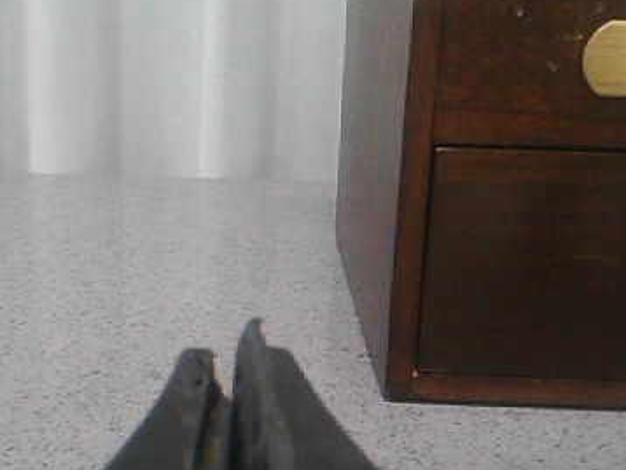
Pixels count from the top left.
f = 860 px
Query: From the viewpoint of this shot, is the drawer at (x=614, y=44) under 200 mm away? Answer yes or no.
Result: no
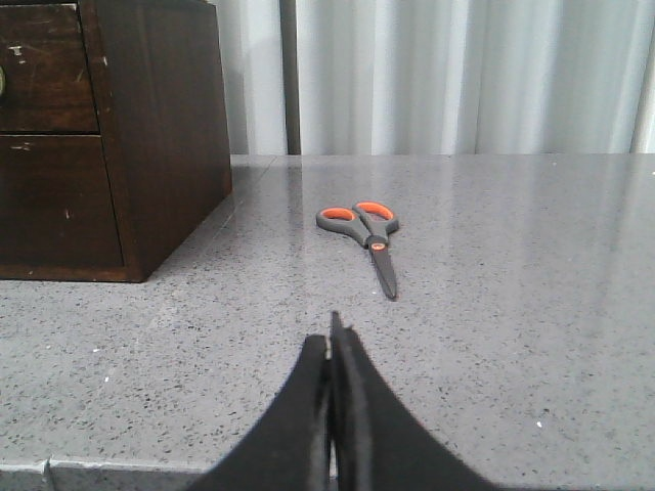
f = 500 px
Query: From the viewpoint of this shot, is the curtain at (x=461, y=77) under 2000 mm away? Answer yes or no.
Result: yes
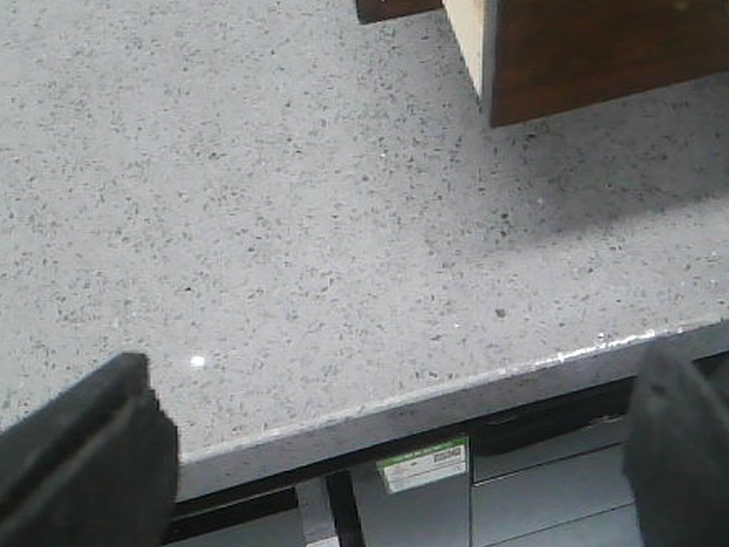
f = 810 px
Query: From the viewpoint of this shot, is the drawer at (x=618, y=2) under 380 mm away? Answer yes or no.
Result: yes
